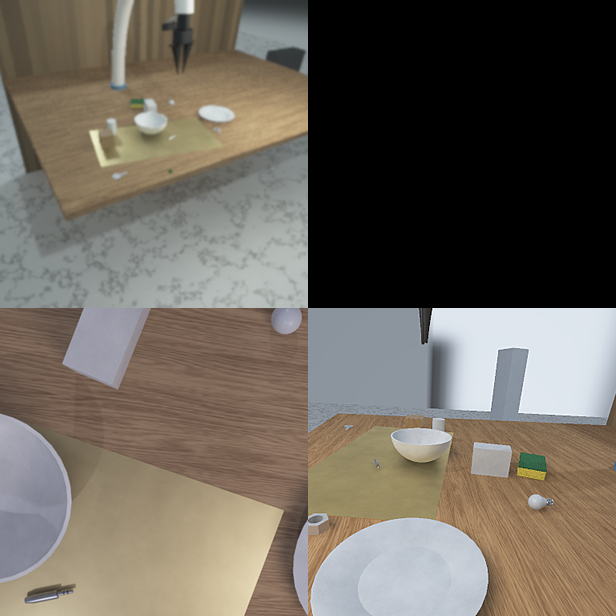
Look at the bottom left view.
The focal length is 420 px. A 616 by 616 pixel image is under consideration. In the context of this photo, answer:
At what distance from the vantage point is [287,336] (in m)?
0.363

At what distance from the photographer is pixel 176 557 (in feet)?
1.256

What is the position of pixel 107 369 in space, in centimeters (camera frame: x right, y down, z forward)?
(-3.4, -6.7, 31.0)

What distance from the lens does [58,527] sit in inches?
13.58

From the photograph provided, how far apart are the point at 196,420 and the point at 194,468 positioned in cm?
4.3

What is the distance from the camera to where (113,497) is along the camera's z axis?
1.235 feet

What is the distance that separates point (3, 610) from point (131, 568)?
0.120 meters

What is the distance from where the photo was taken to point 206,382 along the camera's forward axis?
36.7 centimetres

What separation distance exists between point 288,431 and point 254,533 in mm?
96

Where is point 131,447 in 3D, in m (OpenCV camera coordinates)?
(-0.020, -0.013, 0.373)

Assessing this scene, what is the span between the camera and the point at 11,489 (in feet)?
1.217

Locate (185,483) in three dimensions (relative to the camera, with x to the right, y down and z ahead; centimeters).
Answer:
(2.8, 2.0, 37.6)

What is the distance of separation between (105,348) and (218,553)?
20.4 cm

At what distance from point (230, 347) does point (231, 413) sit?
0.186ft

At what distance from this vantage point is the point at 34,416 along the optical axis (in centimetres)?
36.9

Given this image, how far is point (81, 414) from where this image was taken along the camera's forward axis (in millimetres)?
369

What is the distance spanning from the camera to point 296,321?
0.340m
